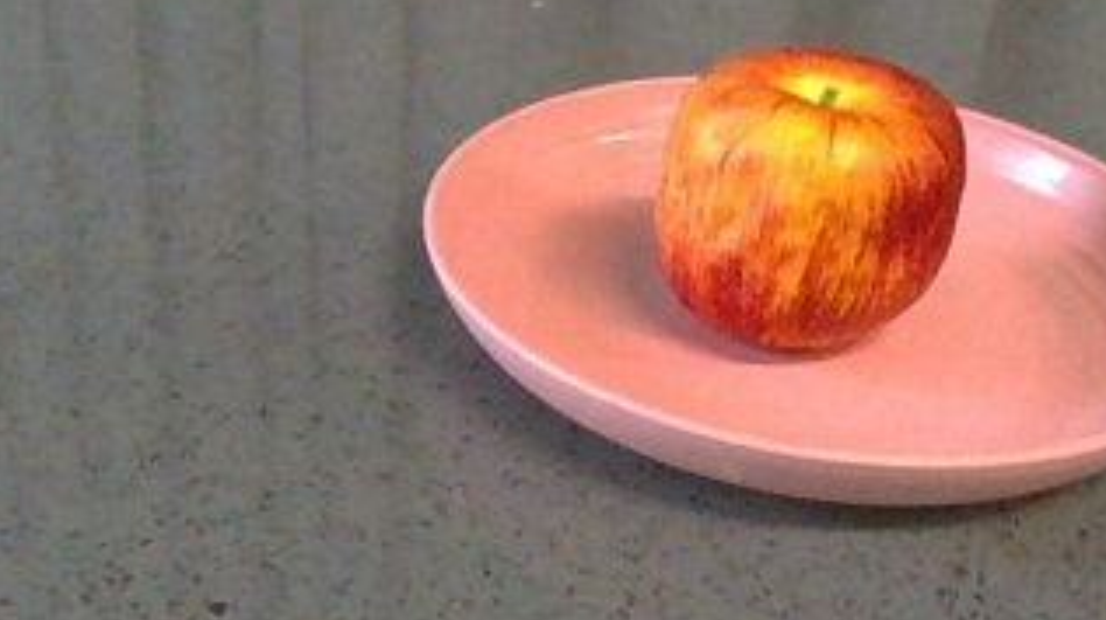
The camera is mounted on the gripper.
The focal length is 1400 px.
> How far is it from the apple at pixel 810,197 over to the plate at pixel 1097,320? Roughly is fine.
Approximately 10 centimeters.
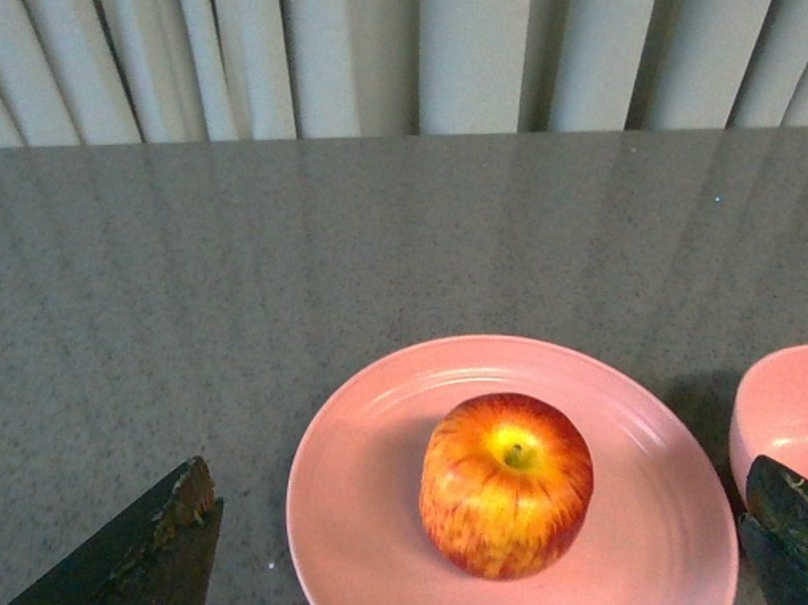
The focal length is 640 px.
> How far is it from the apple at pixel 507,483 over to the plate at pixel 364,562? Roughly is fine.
Approximately 8 centimeters.
